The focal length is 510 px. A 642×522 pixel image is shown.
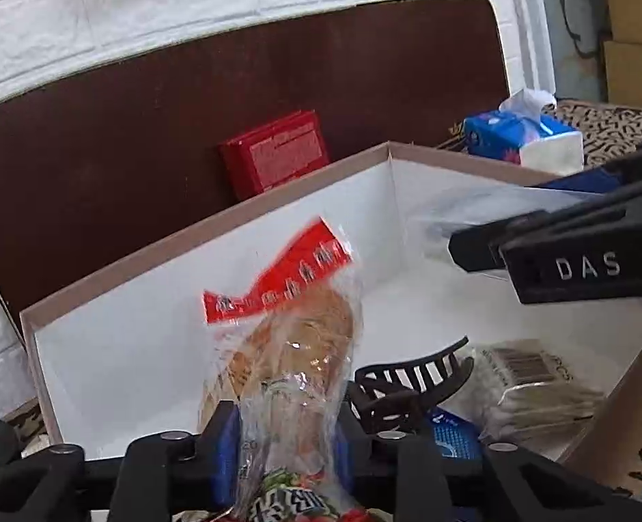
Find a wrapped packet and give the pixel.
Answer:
(534, 393)

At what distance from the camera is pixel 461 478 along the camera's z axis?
0.291 ft

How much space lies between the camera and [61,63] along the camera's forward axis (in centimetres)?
37.8

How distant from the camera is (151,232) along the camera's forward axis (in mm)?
449

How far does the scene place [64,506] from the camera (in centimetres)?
7.0

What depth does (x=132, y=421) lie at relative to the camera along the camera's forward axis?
304 mm

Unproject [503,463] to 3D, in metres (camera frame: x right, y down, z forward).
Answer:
(0.034, 0.037, 0.086)

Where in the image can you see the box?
(198,236)

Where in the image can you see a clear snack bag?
(288, 359)

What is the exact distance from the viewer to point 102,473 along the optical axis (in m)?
0.085

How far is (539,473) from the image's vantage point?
8.2 cm

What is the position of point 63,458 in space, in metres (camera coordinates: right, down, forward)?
(-0.048, 0.036, 0.082)

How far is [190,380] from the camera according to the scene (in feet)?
1.073
